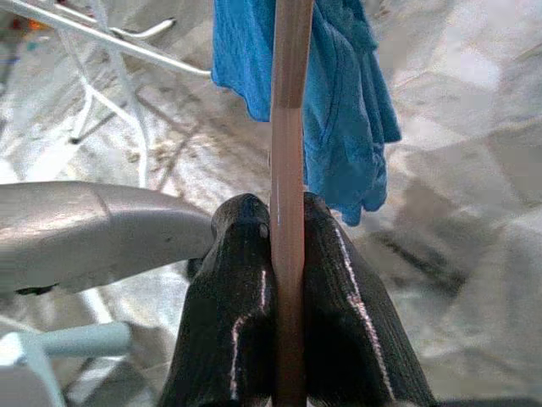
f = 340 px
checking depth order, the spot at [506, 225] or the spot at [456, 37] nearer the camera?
spot at [506, 225]

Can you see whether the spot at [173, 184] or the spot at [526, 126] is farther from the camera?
spot at [173, 184]

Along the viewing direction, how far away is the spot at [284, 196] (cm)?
6.6

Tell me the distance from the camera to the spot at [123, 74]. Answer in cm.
85.8

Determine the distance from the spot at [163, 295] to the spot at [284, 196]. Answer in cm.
91.9

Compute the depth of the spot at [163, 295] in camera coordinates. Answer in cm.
90.0

